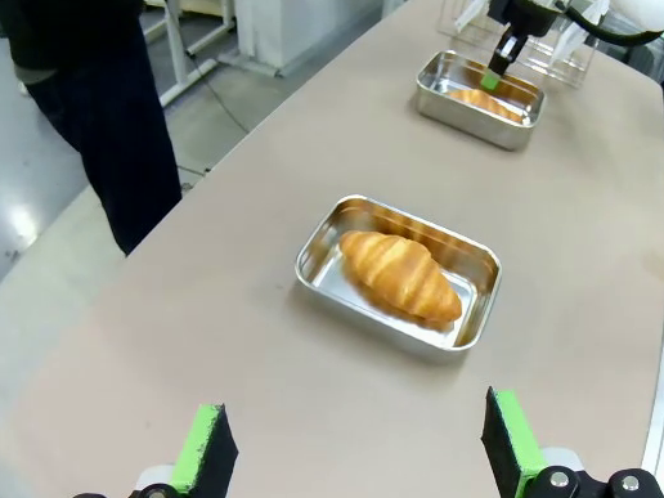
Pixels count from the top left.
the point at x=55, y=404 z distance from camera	38.8 cm.
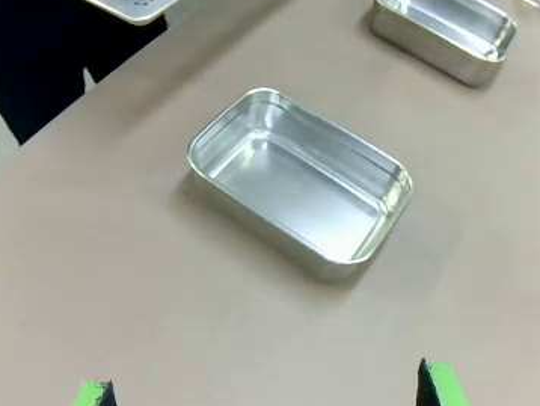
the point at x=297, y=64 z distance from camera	62.8 cm.
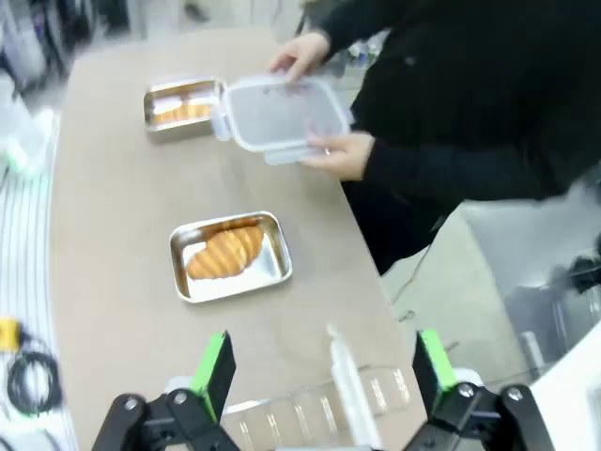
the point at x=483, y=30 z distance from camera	36.2 cm.
